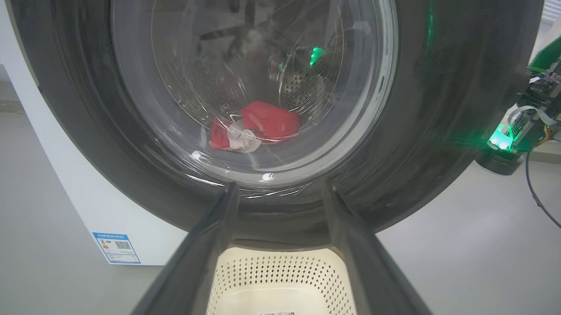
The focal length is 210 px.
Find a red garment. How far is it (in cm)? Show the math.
Pixel: (269, 119)
Edge pixels: (265, 134), (274, 106)
Span in pixels = √((274 − 265)² + (134 − 106)²) = 29 px
True span ≈ 5.2 cm
Depth = focal length × true span / span in pixels = 210 × 5.2 / 29 = 37.7 cm
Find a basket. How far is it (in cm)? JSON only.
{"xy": [269, 282], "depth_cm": 47.0}
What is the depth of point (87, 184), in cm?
33.1
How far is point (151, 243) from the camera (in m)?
0.419
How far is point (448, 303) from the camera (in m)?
0.484
